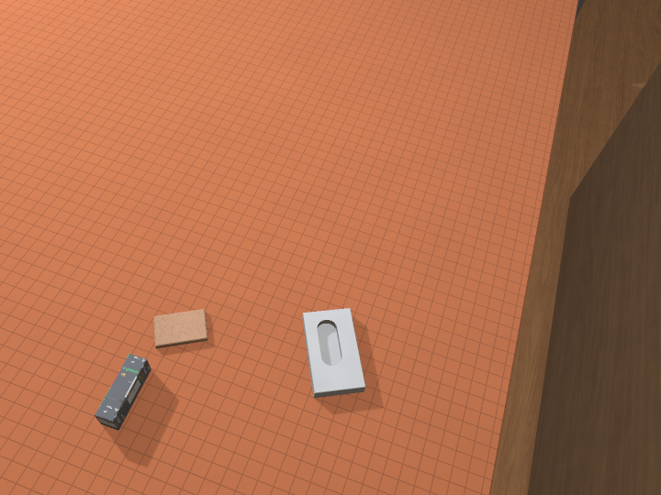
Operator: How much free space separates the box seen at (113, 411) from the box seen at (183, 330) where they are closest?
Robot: ~2 cm
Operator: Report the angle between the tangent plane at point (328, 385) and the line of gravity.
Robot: ~90 degrees
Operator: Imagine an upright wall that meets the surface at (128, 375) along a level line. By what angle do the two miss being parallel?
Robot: ~90 degrees
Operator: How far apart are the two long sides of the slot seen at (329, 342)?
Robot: ~2 cm
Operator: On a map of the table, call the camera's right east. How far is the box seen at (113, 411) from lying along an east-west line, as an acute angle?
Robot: ~72 degrees
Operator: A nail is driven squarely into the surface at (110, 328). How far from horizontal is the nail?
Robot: ~90 degrees
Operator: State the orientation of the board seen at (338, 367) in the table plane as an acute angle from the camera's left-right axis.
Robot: ~81 degrees
